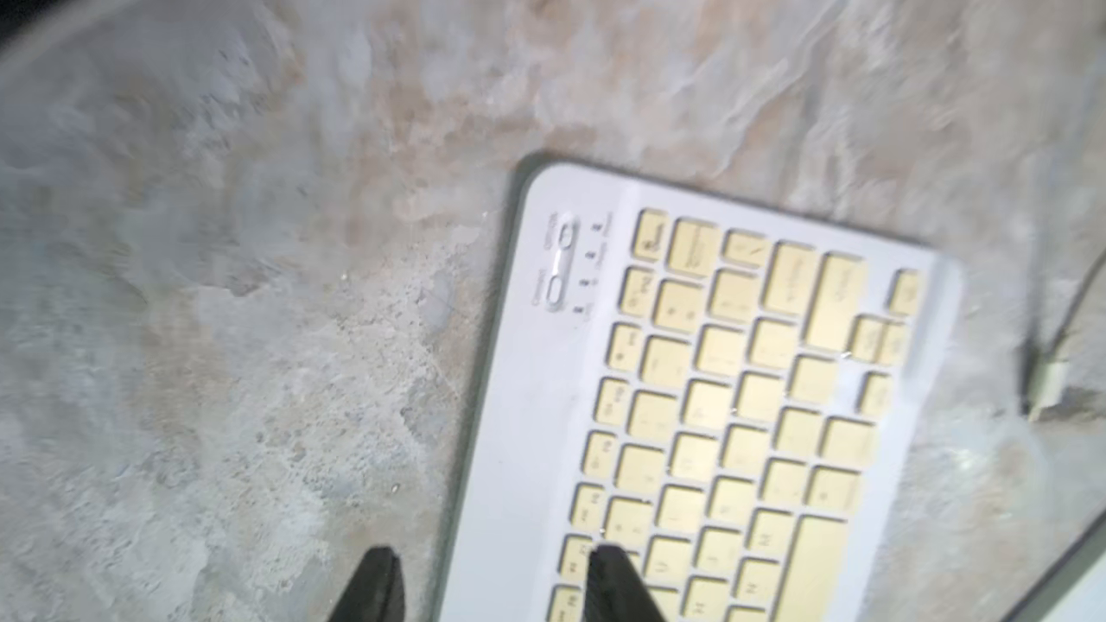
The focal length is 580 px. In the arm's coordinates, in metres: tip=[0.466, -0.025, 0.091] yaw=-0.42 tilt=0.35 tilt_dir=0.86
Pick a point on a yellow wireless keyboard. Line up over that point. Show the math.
Yellow wireless keyboard: pixel (731, 436)
Going straight down, the gripper lands at: (462, 375)
Gap right in the picture ≈ 0.092 m
Gap up in the picture ≈ -0.026 m
Picture right, in the arm's axes = (cos(yaw), sin(yaw)) = (cos(-0.42), sin(-0.42)) = (0.913, -0.408)
Picture up, in the arm's axes = (-sin(yaw), cos(yaw)) = (0.408, 0.913)
Move = gap right * picture right + gap up * picture up = 0.092 * (0.913, -0.408) + (-0.026) * (0.408, 0.913) = (0.073, -0.061) m
Goal = tip + move = (0.466, -0.025) + (0.073, -0.061) = (0.539, -0.086) m
Length of the move = sqrt(0.073^2 + (-0.061)^2) = 0.095 m
Lined up already (within 0.02 m)? 0.095 >= 0.02, so no
